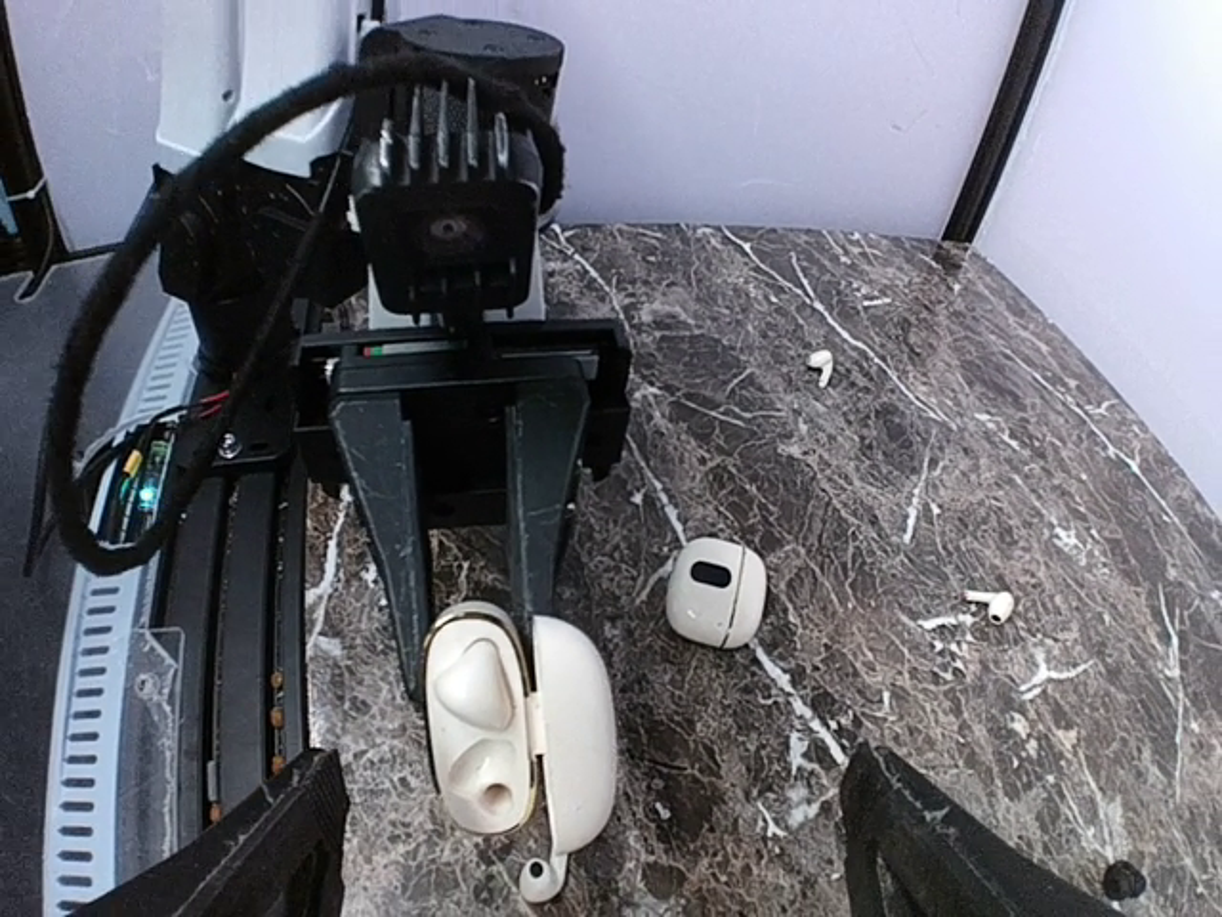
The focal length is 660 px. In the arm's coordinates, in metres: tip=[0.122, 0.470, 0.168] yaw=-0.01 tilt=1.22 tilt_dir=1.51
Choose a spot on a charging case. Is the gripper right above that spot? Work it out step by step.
Charging case: pixel (510, 744)
Where the gripper would land: (574, 831)
Offset right in the image ≈ -0.013 m
Offset up in the image ≈ 0.019 m
Image right, in the arm's axes = (cos(yaw), sin(yaw)) = (cos(-0.01), sin(-0.01)) = (1.000, -0.010)
Image up, in the arm's axes = (-sin(yaw), cos(yaw)) = (0.010, 1.000)
Move = offset right × image right + offset up × image up = -0.013 × (1.000, -0.010) + 0.019 × (0.010, 1.000) = (-0.013, 0.019) m
Goal = tip + move = (0.122, 0.470) + (-0.013, 0.019) = (0.109, 0.489) m
Length of the move = √((-0.013)² + 0.019²) = 0.023 m
Lined up (within 0.02 m)? 0.023 ≥ 0.02, so no
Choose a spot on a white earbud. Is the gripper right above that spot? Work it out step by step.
White earbud: pixel (999, 602)
Where the gripper would land: (574, 831)
Offset right in the image ≈ 0.244 m
Offset up in the image ≈ 0.130 m
Image right, in the arm's axes = (cos(yaw), sin(yaw)) = (cos(-0.01), sin(-0.01)) = (1.000, -0.010)
Image up, in the arm's axes = (-sin(yaw), cos(yaw)) = (0.010, 1.000)
Move = offset right × image right + offset up × image up = 0.244 × (1.000, -0.010) + 0.130 × (0.010, 1.000) = (0.245, 0.128) m
Goal = tip + move = (0.122, 0.470) + (0.245, 0.128) = (0.367, 0.598) m
Length of the move = √(0.245² + 0.128²) = 0.276 m
Lined up (within 0.02 m)? 0.276 ≥ 0.02, so no
